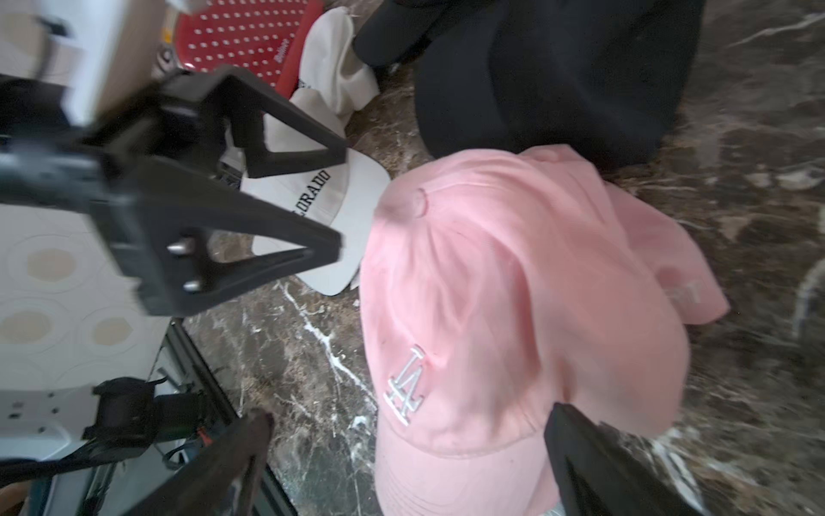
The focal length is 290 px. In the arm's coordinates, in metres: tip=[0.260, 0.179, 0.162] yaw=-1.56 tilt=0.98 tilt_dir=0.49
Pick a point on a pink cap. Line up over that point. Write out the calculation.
Pink cap: pixel (522, 269)
Spot straight below the gripper: (530, 396)
Offset right in the image ≈ 0.035 m (measured parallel to the ground, though from here the point appears left of the landing spot)
Offset up in the image ≈ 0.051 m
Image right, in the arm's axes = (cos(yaw), sin(yaw)) = (cos(-1.56), sin(-1.56)) = (0.011, -1.000)
Image up, in the arm's axes = (-sin(yaw), cos(yaw)) = (1.000, 0.011)
Move = offset right × image right + offset up × image up = 0.035 × (0.011, -1.000) + 0.051 × (1.000, 0.011) = (0.051, -0.034) m
Goal = tip + move = (0.260, 0.179) + (0.051, -0.034) = (0.311, 0.145) m
Length of the move = √(0.051² + (-0.034)²) = 0.061 m
Already lined up (within 0.02 m)? 0.061 ≥ 0.02, so no
